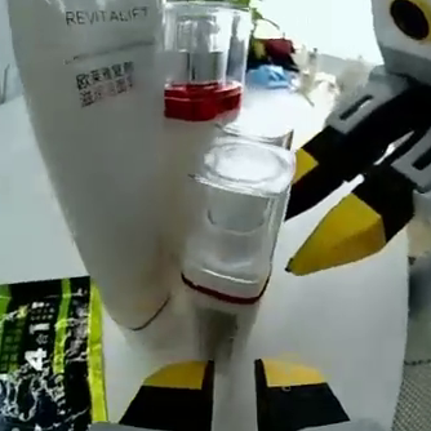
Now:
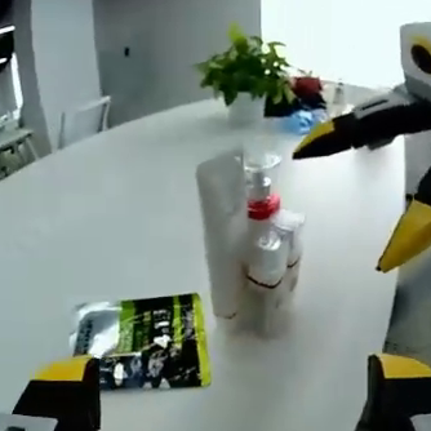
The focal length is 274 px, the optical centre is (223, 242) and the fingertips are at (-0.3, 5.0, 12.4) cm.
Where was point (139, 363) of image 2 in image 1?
[6, 394]
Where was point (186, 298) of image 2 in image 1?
[81, 283]
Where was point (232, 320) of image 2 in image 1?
[144, 332]
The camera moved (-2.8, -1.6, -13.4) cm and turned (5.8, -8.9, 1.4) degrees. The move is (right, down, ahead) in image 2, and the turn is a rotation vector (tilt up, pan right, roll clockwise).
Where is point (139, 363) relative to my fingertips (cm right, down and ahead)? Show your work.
Match in image 1: (6, 394)
Lens distortion: too large to triangulate
Depth by eye ≈ 25.0 cm
Right of the camera ≈ -8.5 cm
Down from the camera ≈ 12.3 cm
Offset = (right, down, depth) - fingertips = (-8.5, 12.3, 25.0) - (-0.3, 5.0, 12.4) = (-8.2, 7.3, 12.6) cm
Between the fingers? no
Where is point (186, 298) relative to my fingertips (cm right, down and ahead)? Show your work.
Match in image 1: (81, 283)
Lens distortion: too large to triangulate
Depth by eye ≈ 32.0 cm
Right of the camera ≈ -4.4 cm
Down from the camera ≈ 6.7 cm
Offset = (right, down, depth) - fingertips = (-4.4, 6.7, 32.0) - (-0.3, 5.0, 12.4) = (-4.1, 1.7, 19.6) cm
Between the fingers? no
